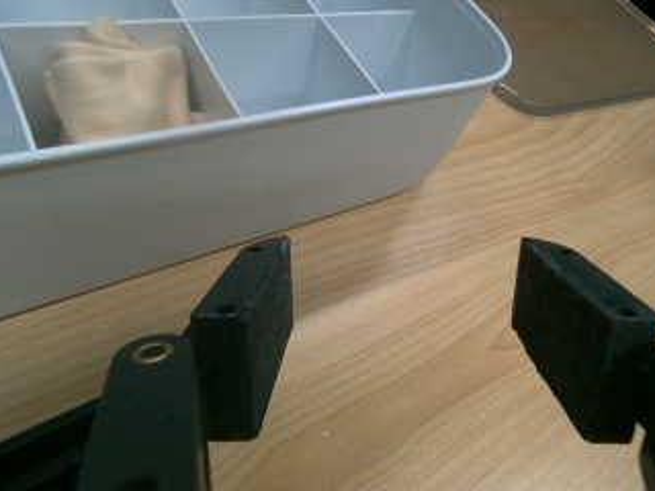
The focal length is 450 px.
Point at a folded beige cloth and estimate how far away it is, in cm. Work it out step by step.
Pixel: (117, 86)
Edge pixels: (45, 87), (184, 64)
Apparent size = sqrt((184 - 45)^2 + (87 - 64)^2) = 141 px
Physical size ≈ 4.7 cm
Depth = focal length * physical size / apparent size = 450 * 4.7 / 141 = 15.0 cm
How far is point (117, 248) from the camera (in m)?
0.143
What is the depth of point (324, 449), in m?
0.157
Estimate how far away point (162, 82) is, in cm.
16.2
